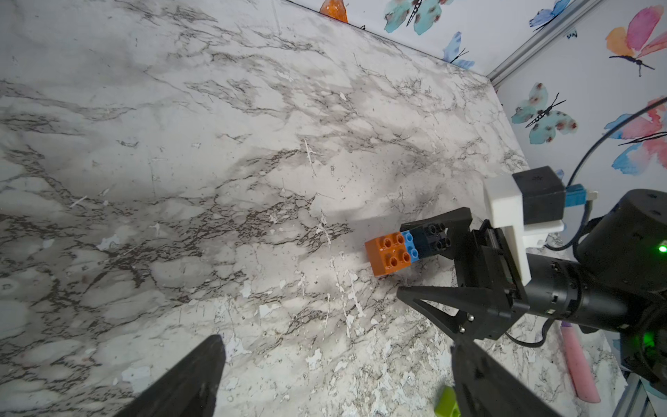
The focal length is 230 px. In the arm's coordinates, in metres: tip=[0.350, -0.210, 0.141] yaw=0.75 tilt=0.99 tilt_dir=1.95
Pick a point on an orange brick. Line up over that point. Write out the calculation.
Orange brick: pixel (385, 249)
Where the gripper would land: (265, 335)
Offset right in the image ≈ 0.094 m
Offset up in the image ≈ 0.068 m
Image right, in the arm's axes = (cos(yaw), sin(yaw)) = (cos(0.75), sin(0.75)) = (0.732, 0.682)
Image up, in the arm's axes = (-sin(yaw), cos(yaw)) = (-0.682, 0.732)
Move = offset right × image right + offset up × image up = 0.094 × (0.732, 0.682) + 0.068 × (-0.682, 0.732) = (0.022, 0.114) m
Target = tip + move = (0.350, -0.210) + (0.022, 0.114) = (0.372, -0.096) m
Length of the move = √(0.022² + 0.114²) = 0.116 m
Lined up to begin with (within 0.02 m)? 0.116 ≥ 0.02, so no
